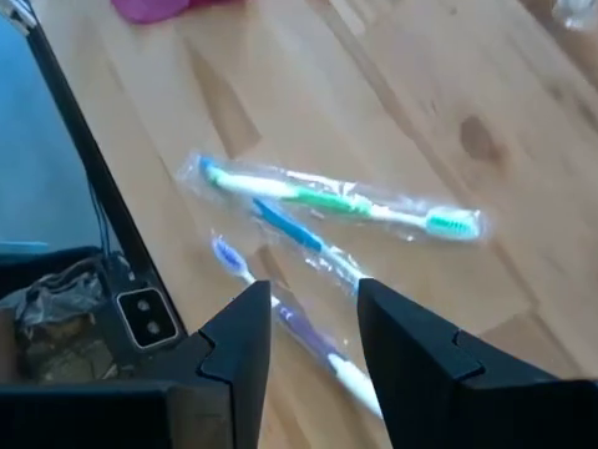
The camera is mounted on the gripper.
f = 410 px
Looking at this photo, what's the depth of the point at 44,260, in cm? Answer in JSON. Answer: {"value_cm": 74.4}
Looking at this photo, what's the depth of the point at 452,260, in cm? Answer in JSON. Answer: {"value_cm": 25.4}
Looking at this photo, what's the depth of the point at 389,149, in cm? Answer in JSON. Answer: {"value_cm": 26.9}
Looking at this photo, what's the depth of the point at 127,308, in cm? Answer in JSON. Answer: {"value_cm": 29.1}
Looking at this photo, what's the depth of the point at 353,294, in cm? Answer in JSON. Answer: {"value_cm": 27.1}
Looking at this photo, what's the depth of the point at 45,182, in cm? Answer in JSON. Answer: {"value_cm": 148.2}
